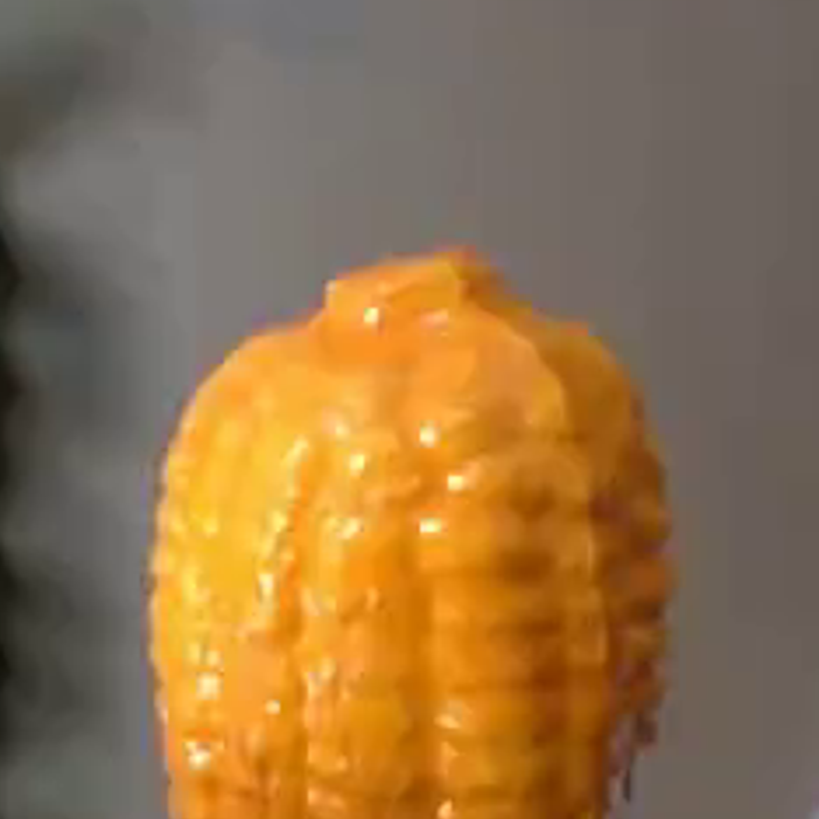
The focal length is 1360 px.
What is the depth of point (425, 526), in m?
0.10
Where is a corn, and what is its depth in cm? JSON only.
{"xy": [411, 586], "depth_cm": 9.9}
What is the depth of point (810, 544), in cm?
31.3
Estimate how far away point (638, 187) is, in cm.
29.5
